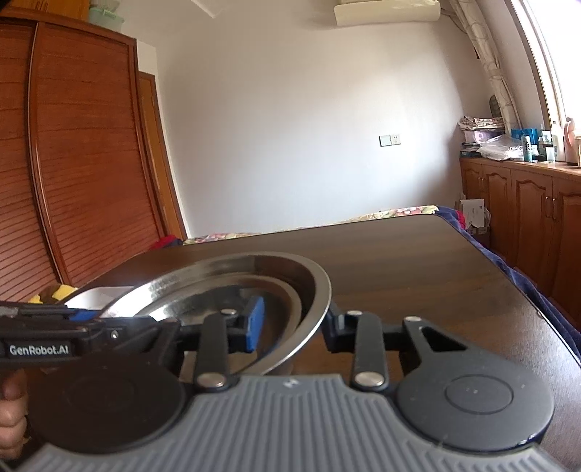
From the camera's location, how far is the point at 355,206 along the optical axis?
6.752 ft

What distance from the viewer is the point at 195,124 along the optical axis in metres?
2.090

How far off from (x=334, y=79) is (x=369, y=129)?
0.475 metres

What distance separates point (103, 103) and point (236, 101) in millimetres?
1238

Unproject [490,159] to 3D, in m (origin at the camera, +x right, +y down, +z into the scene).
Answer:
(1.244, -0.509, 1.302)

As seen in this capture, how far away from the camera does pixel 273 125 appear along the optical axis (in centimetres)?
198.4

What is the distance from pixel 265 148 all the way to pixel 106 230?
141.7 centimetres

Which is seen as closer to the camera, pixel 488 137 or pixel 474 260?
pixel 474 260

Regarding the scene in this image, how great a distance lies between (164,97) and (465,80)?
2.658 m

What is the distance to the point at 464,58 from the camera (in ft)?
4.808

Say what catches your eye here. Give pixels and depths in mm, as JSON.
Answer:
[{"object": "slatted wardrobe", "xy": [84, 182], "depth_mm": 849}]

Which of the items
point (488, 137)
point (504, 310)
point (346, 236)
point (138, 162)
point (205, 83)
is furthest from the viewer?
point (205, 83)

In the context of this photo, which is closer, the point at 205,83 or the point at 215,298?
the point at 215,298

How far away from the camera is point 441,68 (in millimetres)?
1556

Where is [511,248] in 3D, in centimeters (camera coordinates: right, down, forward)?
(128.0, 5.1, 118.9)

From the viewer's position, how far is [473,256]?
0.789 feet

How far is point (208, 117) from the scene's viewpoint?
205.0 cm

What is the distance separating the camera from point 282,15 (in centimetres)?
165.7
